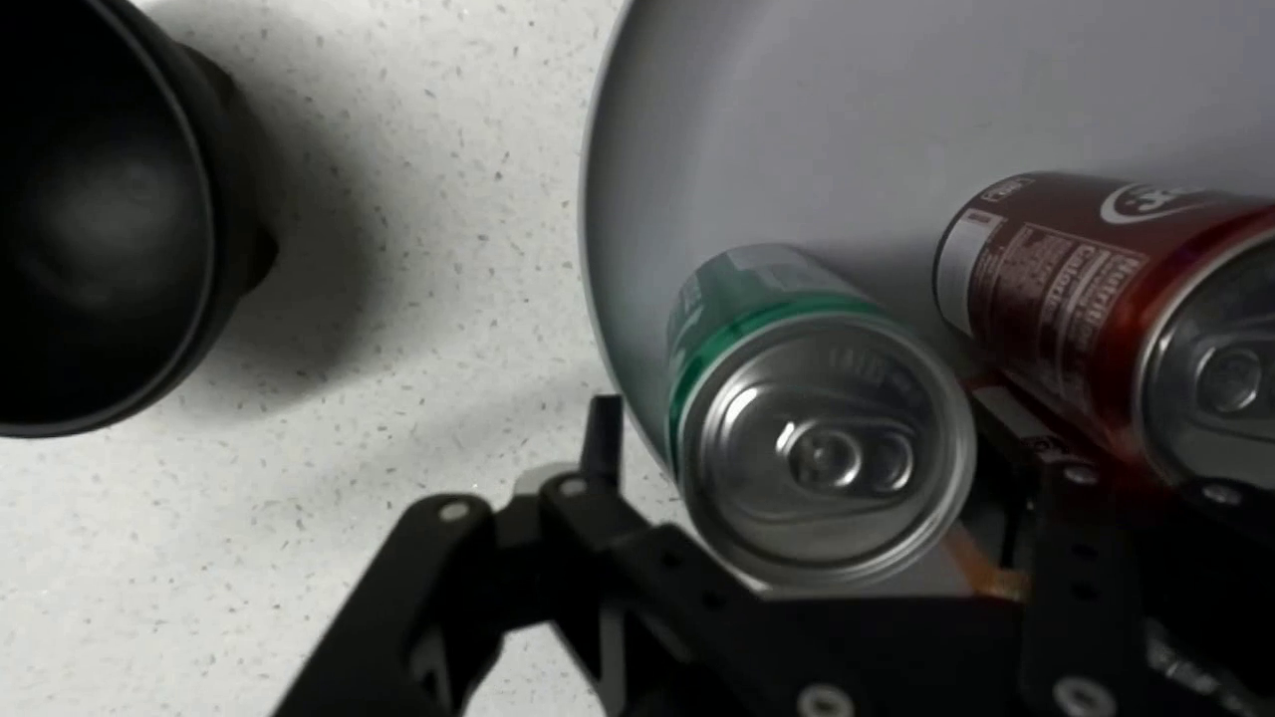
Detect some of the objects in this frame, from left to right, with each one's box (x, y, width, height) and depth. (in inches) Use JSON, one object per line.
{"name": "black cup", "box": [0, 0, 277, 437], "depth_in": 8.9}
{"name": "gray round tray", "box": [581, 0, 694, 454], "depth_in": 8.5}
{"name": "green soda can", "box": [666, 244, 310, 342], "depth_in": 5.3}
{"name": "red soda can", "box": [933, 172, 342, 316], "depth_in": 4.9}

